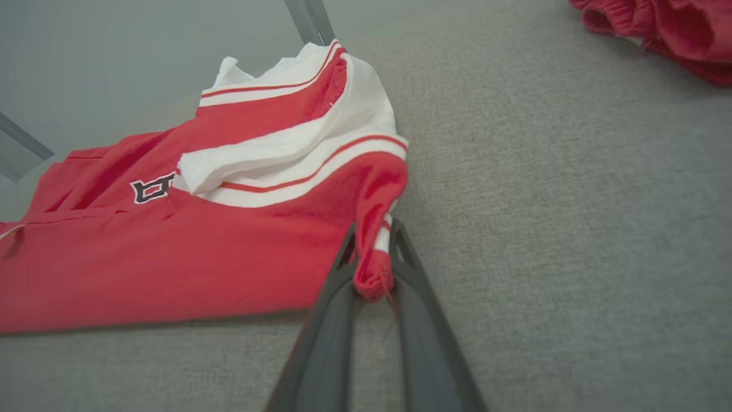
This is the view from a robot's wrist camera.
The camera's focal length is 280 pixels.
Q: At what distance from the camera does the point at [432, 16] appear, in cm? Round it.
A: 28cm
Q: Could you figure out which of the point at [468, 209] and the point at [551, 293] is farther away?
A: the point at [468, 209]
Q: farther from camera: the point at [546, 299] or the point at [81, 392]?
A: the point at [81, 392]
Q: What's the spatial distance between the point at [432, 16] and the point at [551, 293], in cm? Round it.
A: 29cm
